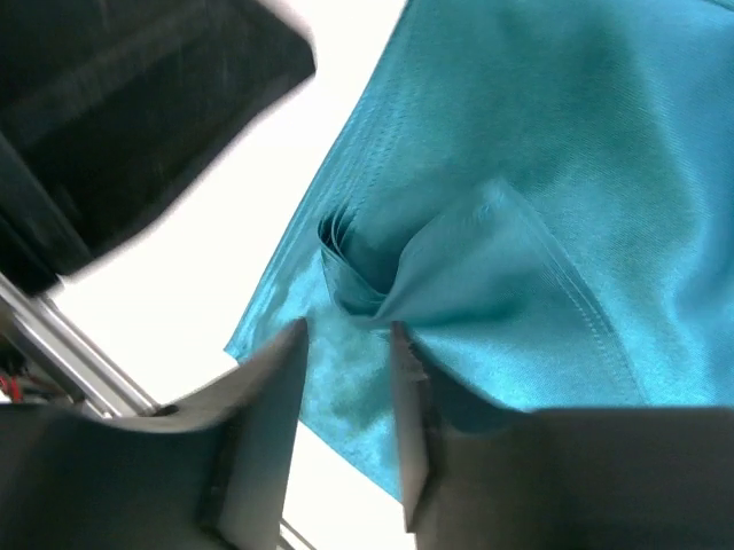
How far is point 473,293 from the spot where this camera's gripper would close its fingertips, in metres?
0.055

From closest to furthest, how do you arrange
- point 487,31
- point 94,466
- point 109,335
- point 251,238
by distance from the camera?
point 94,466 < point 487,31 < point 251,238 < point 109,335

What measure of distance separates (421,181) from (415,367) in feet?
0.292

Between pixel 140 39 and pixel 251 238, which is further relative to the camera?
pixel 251 238

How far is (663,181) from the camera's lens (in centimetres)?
13.6

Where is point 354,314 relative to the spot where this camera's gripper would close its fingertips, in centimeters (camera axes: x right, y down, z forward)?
(0.1, -0.2, 4.9)

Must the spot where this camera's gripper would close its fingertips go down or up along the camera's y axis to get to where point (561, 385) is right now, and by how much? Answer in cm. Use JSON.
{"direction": "down", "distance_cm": 2.4}

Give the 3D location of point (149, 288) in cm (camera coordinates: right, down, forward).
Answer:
(-12.5, 0.4, 25.7)

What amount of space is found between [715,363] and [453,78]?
5.09 inches

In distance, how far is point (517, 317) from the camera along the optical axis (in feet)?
0.564

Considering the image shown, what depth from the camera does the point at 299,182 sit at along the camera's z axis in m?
0.191

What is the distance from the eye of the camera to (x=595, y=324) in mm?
161

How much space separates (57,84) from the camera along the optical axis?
0.224ft

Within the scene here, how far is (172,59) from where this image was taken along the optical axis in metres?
0.080

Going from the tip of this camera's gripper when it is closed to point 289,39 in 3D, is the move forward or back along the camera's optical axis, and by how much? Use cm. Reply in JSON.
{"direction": "back", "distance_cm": 5.1}

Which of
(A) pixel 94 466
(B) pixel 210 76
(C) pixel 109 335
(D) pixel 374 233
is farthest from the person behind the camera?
(C) pixel 109 335

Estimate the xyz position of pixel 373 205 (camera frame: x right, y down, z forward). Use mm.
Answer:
(2, -30, 179)

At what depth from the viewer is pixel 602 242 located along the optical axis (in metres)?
0.150

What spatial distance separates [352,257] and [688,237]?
119 mm

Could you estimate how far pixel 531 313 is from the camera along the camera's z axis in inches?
6.65

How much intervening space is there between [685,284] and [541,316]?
0.152 feet

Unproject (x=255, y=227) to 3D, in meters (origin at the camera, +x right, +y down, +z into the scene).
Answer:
(-0.052, -0.025, 0.209)

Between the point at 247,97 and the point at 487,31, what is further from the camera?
the point at 487,31

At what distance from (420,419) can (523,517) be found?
0.128 ft

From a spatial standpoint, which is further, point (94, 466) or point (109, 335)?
point (109, 335)

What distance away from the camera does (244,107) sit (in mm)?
95

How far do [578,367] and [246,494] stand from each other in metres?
0.141
